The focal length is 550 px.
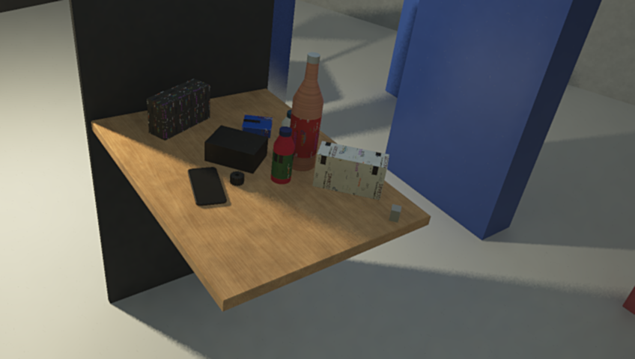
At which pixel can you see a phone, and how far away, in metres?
(207, 186), 1.289 metres

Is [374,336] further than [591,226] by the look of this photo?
No

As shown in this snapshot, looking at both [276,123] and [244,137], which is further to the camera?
[276,123]

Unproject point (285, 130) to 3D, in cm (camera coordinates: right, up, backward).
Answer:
(-7.5, 11.5, -128.6)

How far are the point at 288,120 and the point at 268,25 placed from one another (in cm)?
40.8

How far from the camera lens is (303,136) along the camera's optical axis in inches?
53.14

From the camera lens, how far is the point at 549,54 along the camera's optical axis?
6.413 ft

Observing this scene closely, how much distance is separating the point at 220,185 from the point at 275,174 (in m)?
0.136

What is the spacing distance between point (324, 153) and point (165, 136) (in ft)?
1.447

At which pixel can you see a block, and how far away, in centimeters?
(395, 213), 126.5 centimeters

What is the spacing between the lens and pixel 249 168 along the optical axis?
1.364 metres

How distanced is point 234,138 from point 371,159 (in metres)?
0.353

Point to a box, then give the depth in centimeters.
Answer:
(257, 125), 152.3 centimeters

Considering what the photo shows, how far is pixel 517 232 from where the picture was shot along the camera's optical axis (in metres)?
2.518

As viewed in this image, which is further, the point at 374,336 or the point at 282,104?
the point at 374,336

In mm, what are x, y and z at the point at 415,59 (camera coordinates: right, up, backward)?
(445, 543, -2475)

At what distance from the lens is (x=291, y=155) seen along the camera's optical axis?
4.309 ft

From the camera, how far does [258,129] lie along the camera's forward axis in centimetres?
151.0

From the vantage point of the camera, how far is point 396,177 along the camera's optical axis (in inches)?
109.37

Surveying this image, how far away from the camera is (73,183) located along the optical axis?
241.5cm
